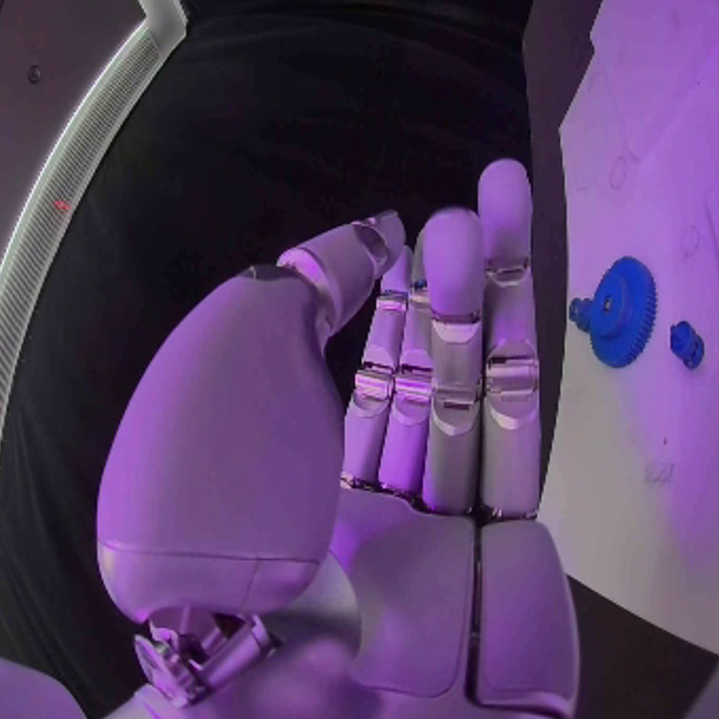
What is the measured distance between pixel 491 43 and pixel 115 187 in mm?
1509

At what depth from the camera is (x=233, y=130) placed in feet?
2.46

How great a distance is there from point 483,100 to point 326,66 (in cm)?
53.1

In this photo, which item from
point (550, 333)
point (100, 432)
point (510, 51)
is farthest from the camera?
point (510, 51)

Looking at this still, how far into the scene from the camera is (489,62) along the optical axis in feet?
2.47

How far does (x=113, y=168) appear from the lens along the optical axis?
76.9 centimetres

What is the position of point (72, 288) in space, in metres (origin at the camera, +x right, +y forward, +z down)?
(-1.009, 0.684, -0.178)

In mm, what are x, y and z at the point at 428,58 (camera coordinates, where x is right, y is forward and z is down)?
(266, 762, -811)

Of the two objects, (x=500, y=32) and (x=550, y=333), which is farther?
(x=500, y=32)

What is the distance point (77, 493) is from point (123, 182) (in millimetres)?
891

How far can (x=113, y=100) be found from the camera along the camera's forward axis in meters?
0.73

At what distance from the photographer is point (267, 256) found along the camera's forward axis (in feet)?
2.20

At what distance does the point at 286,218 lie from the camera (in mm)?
687

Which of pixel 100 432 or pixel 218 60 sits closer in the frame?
pixel 100 432

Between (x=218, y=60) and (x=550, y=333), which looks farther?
(x=218, y=60)

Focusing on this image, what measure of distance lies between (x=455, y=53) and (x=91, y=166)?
148.1cm

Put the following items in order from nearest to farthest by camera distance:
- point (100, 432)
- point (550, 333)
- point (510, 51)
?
point (550, 333), point (100, 432), point (510, 51)

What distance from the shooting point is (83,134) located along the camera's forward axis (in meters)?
0.66

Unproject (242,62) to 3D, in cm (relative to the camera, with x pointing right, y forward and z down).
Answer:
(-43.3, 81.6, -92.6)

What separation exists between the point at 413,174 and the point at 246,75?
72.3 cm

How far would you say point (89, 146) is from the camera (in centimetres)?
70.5

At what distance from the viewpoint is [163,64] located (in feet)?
2.89

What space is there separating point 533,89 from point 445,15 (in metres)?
0.85
